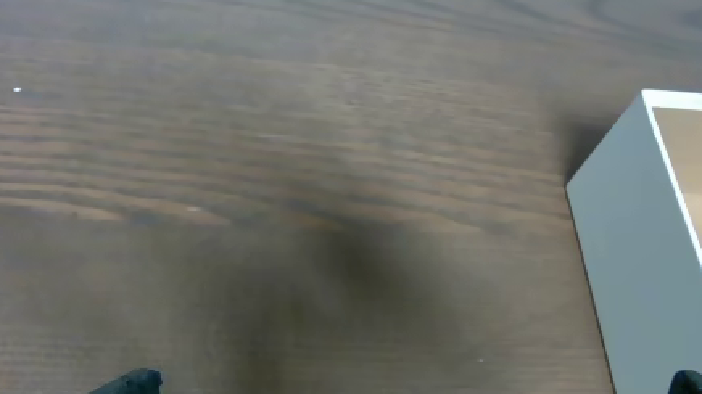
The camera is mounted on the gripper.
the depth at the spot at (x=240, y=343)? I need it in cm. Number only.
28.9

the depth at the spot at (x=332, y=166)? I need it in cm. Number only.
35.4

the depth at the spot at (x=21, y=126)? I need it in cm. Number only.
35.2

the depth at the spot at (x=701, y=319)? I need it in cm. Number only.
22.0

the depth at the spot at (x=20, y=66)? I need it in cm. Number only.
37.7

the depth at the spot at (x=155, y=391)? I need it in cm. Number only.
9.9

